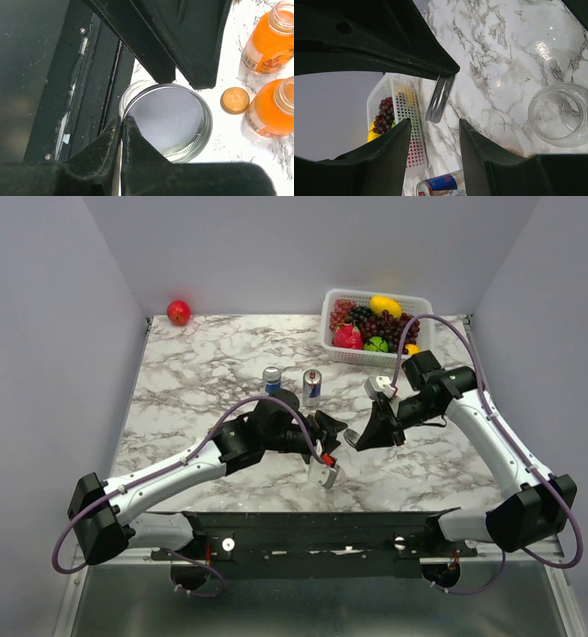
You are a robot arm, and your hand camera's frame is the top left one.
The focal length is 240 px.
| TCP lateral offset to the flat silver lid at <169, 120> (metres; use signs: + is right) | 0.028 |
